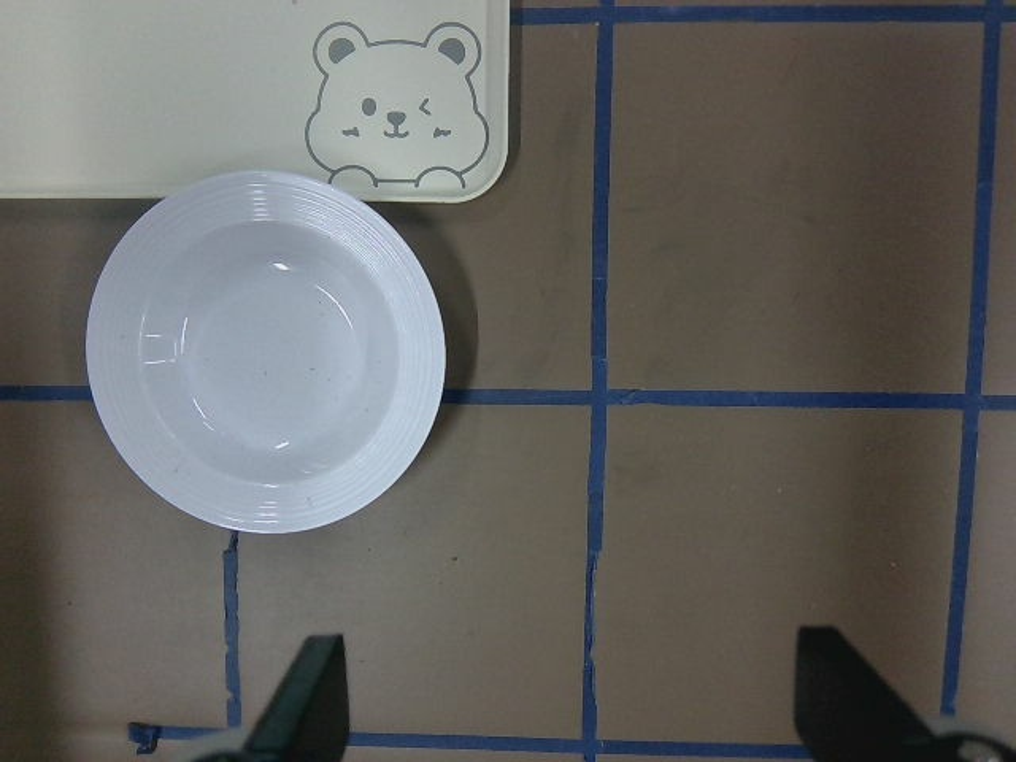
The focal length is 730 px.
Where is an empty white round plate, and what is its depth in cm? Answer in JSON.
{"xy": [267, 350], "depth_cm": 47.8}
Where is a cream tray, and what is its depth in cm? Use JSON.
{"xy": [159, 96], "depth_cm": 46.7}
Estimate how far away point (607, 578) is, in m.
0.490
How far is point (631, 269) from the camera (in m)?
0.470
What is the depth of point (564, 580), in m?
0.491
